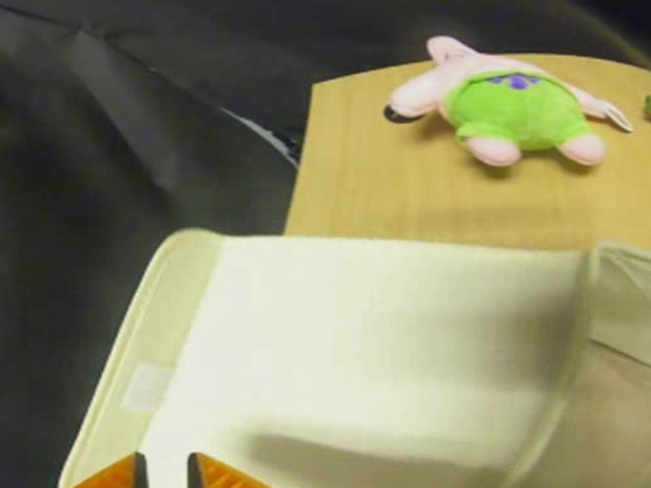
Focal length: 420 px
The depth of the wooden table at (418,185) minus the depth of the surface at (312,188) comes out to -0.071 metres.
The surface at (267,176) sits 1.003 metres from the camera.
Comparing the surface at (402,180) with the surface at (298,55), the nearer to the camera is the surface at (402,180).
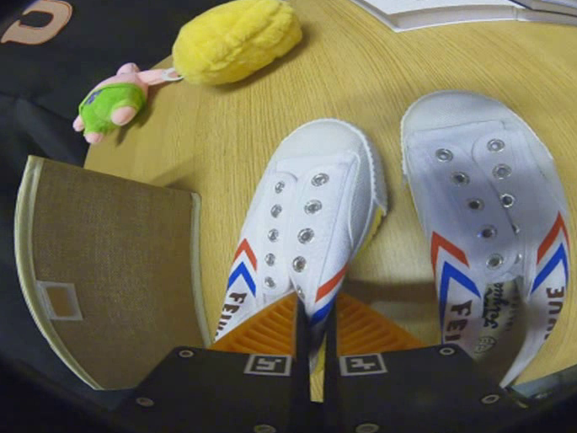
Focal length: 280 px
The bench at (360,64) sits 0.212 metres from the camera.
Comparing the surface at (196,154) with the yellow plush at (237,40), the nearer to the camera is the yellow plush at (237,40).
